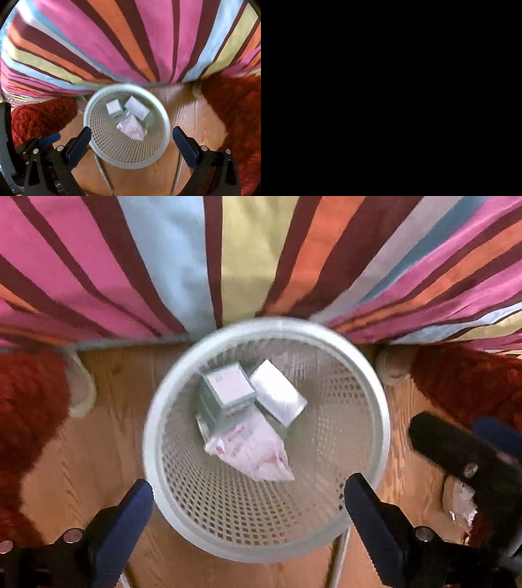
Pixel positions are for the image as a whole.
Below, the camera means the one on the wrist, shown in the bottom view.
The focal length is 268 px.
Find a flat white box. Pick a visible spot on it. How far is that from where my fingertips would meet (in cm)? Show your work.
Where the fingertips would meet: pixel (248, 483), depth ≈ 13.1 cm
Flat white box: pixel (278, 397), depth ≈ 35.0 cm
Ahead = object depth - fingertip depth = 35.0 - 13.1 = 21.9 cm
Right of the fingertips ≈ 3.9 cm
Down from the fingertips ≈ -5.7 cm
Total distance = sqrt(ahead^2 + right^2 + down^2) = sqrt(21.9^2 + 3.9^2 + (-5.7)^2) = 23.0 cm
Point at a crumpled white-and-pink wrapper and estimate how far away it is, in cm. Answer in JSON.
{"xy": [248, 450], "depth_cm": 33.9}
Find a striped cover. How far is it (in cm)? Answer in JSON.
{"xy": [162, 217], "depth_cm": 7.7}
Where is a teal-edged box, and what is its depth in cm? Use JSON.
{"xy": [228, 394], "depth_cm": 28.5}
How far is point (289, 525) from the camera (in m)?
0.30
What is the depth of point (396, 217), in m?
0.08
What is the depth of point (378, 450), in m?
0.26
